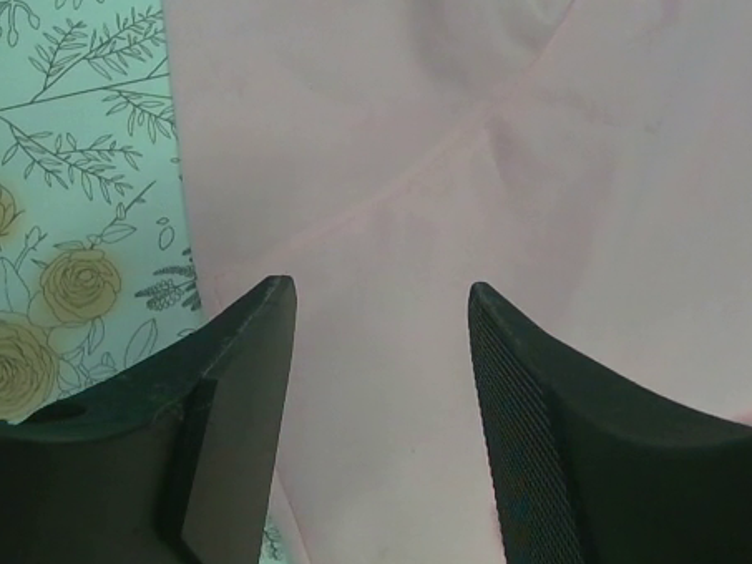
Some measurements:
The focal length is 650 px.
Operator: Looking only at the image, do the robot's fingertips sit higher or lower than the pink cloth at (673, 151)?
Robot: lower
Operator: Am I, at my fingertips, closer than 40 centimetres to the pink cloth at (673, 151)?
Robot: yes
